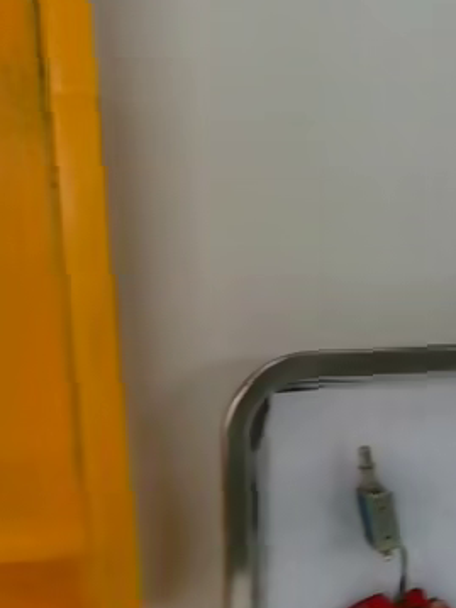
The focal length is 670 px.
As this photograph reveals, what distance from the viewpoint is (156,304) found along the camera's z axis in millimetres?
310

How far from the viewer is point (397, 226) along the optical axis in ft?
1.099

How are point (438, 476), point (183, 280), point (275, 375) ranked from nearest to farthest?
1. point (275, 375)
2. point (183, 280)
3. point (438, 476)

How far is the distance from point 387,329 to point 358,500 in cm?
8.5

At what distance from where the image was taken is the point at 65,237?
23.4cm

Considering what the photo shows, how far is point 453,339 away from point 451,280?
0.030m

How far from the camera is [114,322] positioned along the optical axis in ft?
0.784

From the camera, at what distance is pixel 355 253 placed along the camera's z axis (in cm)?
33.0

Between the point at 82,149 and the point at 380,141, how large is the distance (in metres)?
0.158

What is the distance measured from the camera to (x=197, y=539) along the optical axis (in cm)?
31.8

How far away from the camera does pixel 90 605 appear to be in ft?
0.822

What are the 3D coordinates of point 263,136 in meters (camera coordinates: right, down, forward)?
(0.016, -0.077, 0.319)

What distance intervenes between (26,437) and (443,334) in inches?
8.26

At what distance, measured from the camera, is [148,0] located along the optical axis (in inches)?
12.02

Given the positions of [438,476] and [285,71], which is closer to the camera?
[285,71]

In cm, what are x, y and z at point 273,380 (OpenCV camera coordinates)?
(2.0, 3.3, 29.0)

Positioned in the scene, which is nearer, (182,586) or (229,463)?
(229,463)

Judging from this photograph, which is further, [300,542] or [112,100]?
[300,542]

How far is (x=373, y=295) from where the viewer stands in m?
0.333

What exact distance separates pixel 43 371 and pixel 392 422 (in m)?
0.172

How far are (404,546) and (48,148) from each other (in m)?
0.260

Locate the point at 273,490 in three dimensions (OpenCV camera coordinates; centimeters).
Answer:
(2.2, 9.1, 32.2)

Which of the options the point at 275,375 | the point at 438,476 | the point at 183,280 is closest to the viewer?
the point at 275,375
